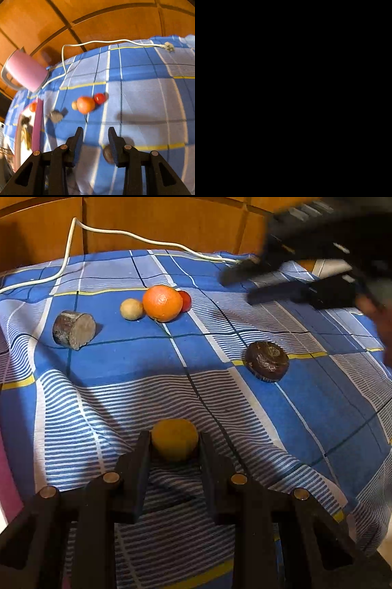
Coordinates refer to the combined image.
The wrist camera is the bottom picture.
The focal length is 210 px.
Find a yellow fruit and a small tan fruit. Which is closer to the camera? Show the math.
Yellow fruit: at (175, 438), depth ≈ 10.9 cm
Small tan fruit: at (132, 309), depth ≈ 19.7 cm
Depths: 10.9 < 19.7
Answer: yellow fruit
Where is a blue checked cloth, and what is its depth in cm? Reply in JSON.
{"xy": [114, 391], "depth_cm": 14.5}
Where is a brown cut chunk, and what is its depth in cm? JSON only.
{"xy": [74, 330], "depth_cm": 15.2}
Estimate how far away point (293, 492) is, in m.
0.064
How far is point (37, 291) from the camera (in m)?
0.232
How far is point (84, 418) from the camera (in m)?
0.113
